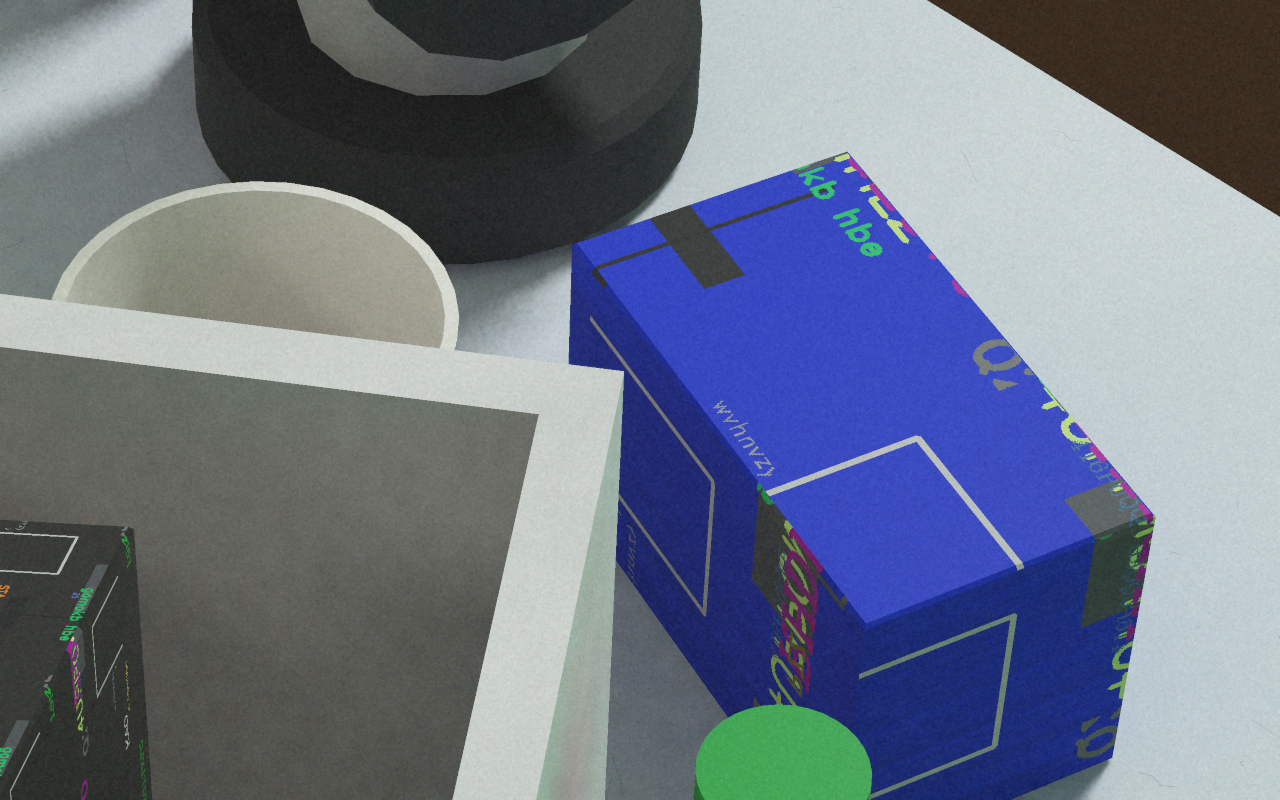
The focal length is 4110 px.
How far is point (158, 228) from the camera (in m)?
0.90
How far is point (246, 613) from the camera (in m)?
0.79
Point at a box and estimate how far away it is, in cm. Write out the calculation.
Location: (860, 488)
Edge pixels: (615, 230), (1073, 773)
Size in the image = sqrt((1073 - 615)^2 + (773 - 230)^2) = 710 px
Real size: about 15.6 cm
Distance from the camera = focal length * real size / size in the image = 4110 * 15.6 / 710 = 90.3 cm
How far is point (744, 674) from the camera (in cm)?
89.5
